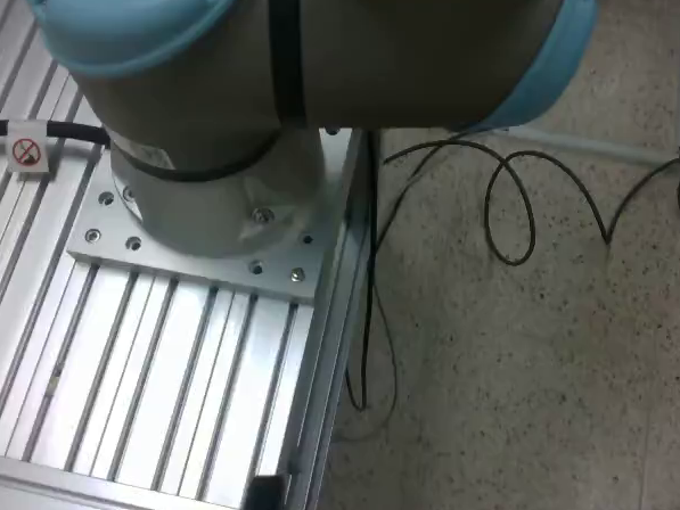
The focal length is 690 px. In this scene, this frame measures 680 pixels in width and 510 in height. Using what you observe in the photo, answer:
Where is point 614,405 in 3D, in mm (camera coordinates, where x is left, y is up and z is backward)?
(-514, -283, -1316)

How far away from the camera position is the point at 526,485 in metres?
1.265

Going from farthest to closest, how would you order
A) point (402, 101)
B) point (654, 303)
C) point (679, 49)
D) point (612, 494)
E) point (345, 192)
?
point (679, 49) → point (654, 303) → point (612, 494) → point (345, 192) → point (402, 101)

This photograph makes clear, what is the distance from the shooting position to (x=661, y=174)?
4.871 ft

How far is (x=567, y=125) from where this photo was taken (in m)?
1.543

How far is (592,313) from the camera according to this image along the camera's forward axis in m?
1.381

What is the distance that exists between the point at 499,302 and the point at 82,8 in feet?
3.871

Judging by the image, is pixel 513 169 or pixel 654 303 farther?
pixel 513 169

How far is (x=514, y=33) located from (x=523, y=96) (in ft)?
0.121

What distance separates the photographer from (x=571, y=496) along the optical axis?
1260 mm

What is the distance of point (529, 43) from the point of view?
0.322m

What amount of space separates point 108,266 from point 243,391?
5.56 inches

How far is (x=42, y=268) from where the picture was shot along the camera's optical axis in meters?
0.534

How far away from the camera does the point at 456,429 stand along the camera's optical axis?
1299 millimetres

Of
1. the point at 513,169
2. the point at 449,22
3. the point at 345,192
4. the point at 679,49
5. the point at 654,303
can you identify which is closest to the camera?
the point at 449,22

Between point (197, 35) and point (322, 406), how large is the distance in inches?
36.14

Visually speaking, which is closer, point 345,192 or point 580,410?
point 345,192

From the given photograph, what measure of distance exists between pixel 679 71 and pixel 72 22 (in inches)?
62.38

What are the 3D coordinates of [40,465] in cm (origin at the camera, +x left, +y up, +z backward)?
(20.0, -14.1, -47.2)

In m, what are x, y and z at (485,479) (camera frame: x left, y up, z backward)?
(-0.263, -0.407, -1.268)

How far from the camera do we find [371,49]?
32.0 cm

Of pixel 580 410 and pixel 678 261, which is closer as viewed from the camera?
pixel 580 410

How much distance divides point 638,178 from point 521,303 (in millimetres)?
393
